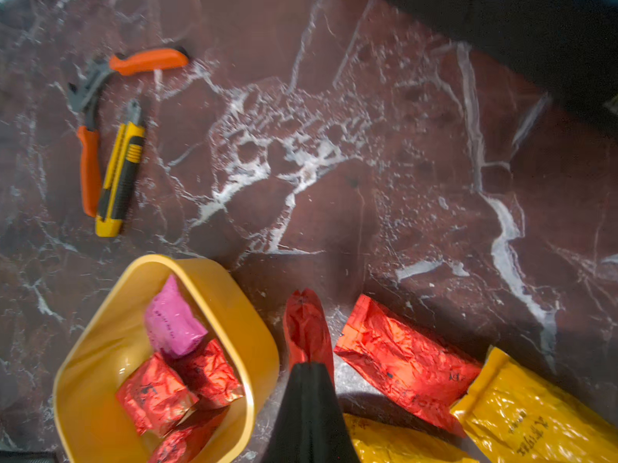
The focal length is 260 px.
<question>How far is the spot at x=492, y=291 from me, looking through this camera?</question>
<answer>I'd estimate 18.5 cm.</answer>
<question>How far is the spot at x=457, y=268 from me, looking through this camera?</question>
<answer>I'd estimate 19.2 cm.</answer>
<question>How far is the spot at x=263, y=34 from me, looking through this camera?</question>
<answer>I'd estimate 24.4 cm.</answer>
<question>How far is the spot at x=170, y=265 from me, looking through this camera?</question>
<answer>I'd estimate 20.4 cm.</answer>
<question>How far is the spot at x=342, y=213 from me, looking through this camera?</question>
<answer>I'd estimate 22.2 cm.</answer>
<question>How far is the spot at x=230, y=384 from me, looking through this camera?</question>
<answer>I'd estimate 23.0 cm.</answer>
